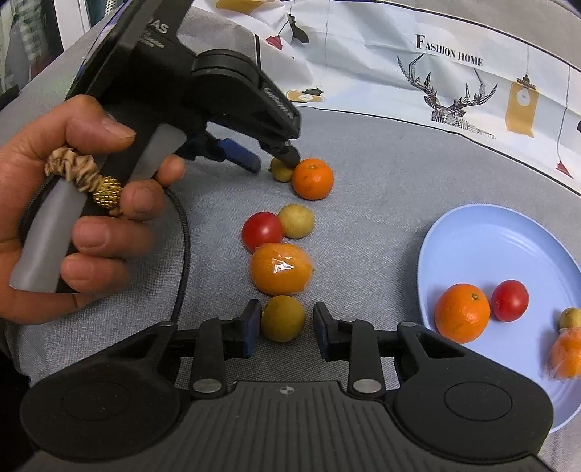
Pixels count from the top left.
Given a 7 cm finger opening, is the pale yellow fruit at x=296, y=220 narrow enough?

yep

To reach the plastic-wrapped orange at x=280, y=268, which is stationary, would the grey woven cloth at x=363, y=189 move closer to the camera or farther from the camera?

closer

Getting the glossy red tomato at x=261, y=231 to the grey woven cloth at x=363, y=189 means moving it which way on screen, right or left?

right

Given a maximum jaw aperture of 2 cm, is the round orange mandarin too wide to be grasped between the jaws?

yep

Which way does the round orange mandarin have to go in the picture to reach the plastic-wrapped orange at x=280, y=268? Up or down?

down

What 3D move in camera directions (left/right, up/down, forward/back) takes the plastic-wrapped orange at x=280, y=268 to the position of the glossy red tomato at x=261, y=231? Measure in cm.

1.4 cm left; 2.4 cm up; 2.7 cm forward

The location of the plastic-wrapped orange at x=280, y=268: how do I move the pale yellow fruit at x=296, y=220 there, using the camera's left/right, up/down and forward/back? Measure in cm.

1.1 cm left; 3.2 cm down; 3.6 cm back

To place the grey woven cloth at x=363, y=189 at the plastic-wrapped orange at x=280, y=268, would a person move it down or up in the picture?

down

